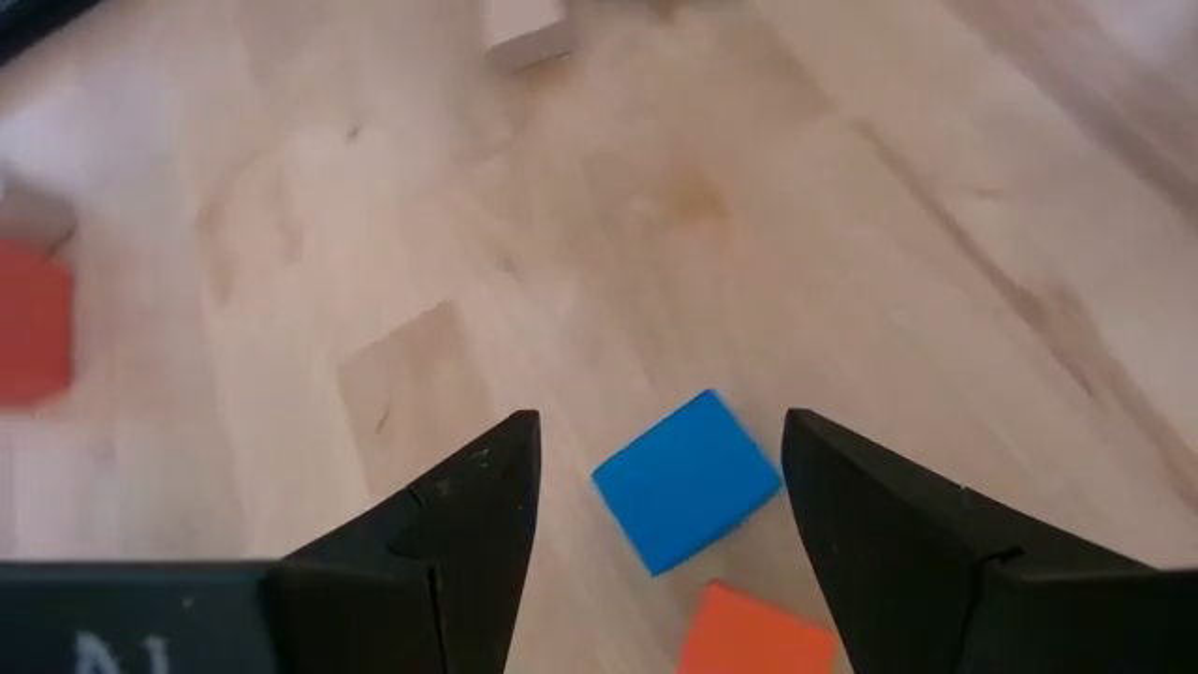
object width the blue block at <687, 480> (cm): 3.6
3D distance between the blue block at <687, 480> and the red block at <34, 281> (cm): 27.3
